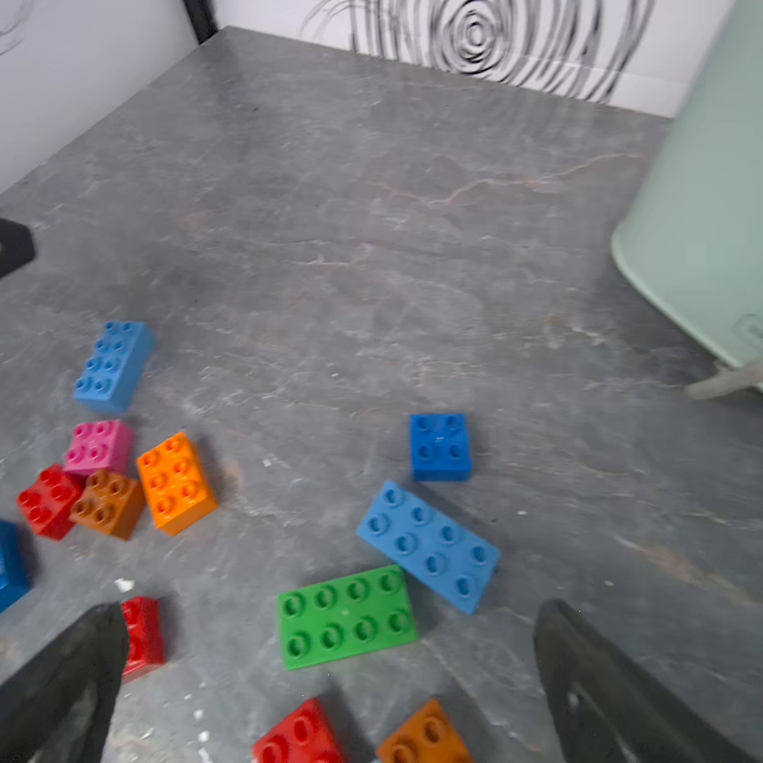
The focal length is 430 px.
(1) To have a horizontal scan of the image reach the red square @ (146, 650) only after the green brick @ (346, 615), should it begin at the left or right edge?
Solution: Right.
(2) Shove the red square toward the blue brick @ (409, 531): does it go left or right in this picture?
Solution: Right.
(3) Cropping away the lower part of the picture bit by bit, which of the red square or the blue brick @ (409, 531) is the last to remain?
Solution: The blue brick.
